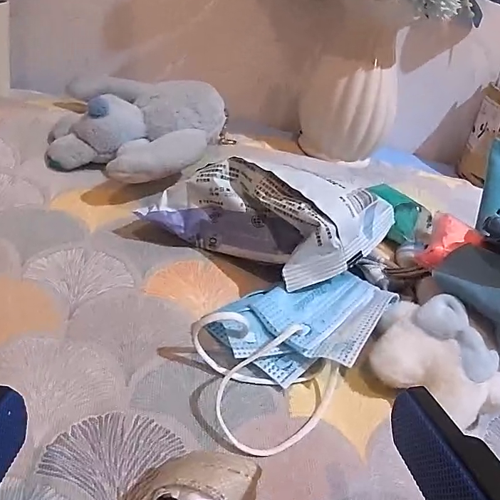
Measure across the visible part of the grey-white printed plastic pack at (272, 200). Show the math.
True size: about 5.4 cm
Edges: (245, 258), (289, 166)
Size in the image = sqrt((289 - 245)^2 + (258 - 166)^2) = 102 px
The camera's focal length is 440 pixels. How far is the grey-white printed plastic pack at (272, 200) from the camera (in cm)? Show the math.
Distance from the camera = focal length * true size / size in the image = 440 * 5.4 / 102 = 23.3 cm
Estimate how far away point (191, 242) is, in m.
0.249
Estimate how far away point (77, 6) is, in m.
0.367
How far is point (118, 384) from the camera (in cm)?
17.0
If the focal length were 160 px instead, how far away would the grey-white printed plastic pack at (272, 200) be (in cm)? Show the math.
Distance from the camera = focal length * true size / size in the image = 160 * 5.4 / 102 = 8.5 cm
